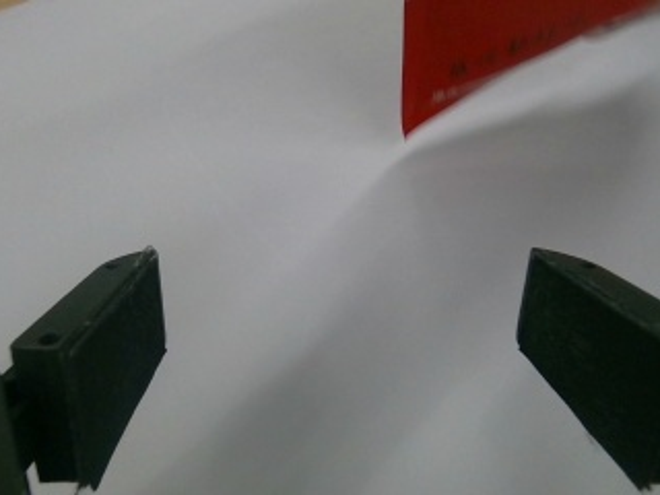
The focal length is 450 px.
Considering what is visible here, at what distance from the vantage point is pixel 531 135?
0.230 meters

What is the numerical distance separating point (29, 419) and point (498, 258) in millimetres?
167

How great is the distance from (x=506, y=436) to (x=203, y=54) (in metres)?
0.253

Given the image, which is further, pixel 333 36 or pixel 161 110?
pixel 333 36

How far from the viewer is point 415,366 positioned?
15.8 centimetres

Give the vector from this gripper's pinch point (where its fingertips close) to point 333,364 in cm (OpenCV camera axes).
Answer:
(0.1, 3.3, 4.3)

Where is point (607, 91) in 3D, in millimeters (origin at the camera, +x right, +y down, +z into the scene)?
(148, -84, 252)

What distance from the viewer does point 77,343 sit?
62mm

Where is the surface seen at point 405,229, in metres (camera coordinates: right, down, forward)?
(0.031, -0.007, 0.192)

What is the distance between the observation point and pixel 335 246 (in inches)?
7.32

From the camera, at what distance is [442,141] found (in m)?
0.226

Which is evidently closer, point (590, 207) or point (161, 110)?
point (590, 207)

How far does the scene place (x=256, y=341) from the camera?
0.526ft

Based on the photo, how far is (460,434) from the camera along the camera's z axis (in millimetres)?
145

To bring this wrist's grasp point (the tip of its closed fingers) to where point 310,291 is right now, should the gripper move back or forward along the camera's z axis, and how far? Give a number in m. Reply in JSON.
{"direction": "forward", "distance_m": 0.060}

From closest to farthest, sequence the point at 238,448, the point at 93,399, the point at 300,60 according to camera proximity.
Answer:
the point at 93,399 → the point at 238,448 → the point at 300,60

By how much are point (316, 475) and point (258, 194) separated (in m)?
0.117

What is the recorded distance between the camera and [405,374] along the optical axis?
0.512ft

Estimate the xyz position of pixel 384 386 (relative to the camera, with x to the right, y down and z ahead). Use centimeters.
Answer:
(1.8, 4.7, 15.3)

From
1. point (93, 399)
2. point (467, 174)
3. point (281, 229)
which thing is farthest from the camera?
point (467, 174)

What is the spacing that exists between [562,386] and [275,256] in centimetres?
11.7

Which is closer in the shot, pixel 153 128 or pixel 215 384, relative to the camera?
pixel 215 384

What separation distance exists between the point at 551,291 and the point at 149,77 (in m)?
0.245

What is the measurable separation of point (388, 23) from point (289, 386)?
0.244 metres

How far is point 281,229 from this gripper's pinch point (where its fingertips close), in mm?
81

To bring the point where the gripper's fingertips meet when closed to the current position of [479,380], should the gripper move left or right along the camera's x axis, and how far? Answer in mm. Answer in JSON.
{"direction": "right", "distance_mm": 50}

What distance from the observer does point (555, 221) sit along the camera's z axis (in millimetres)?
198
